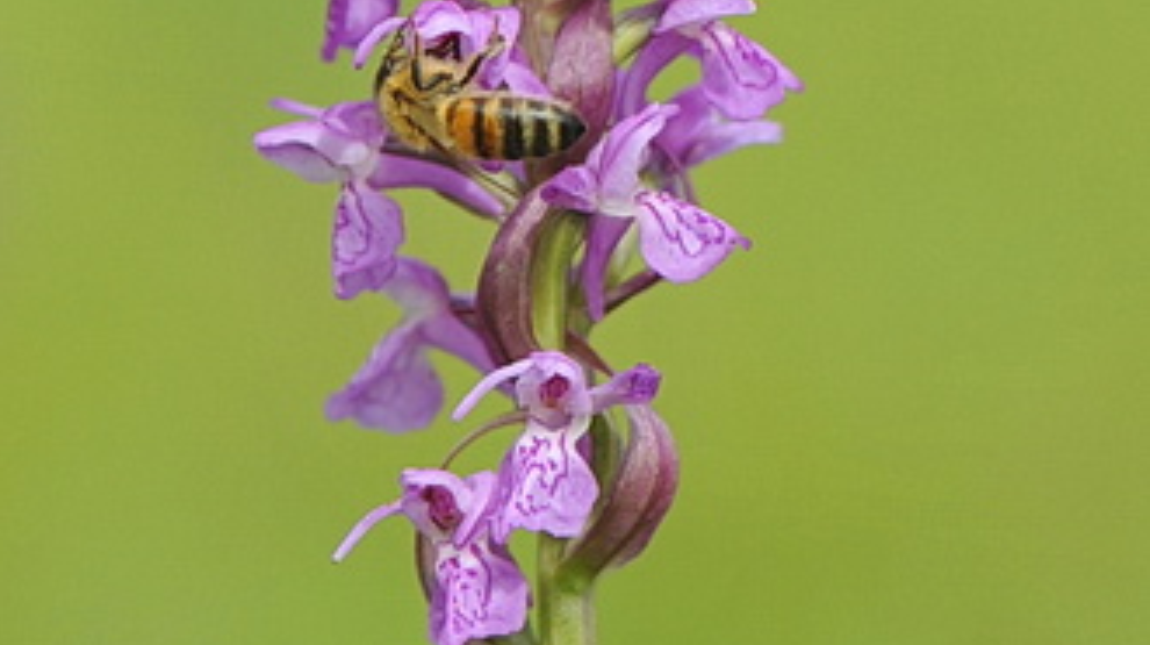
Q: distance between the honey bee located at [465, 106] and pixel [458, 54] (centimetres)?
0.6 centimetres
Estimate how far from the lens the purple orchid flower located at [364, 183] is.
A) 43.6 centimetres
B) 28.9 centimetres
B
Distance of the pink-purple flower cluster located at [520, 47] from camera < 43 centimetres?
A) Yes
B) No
A
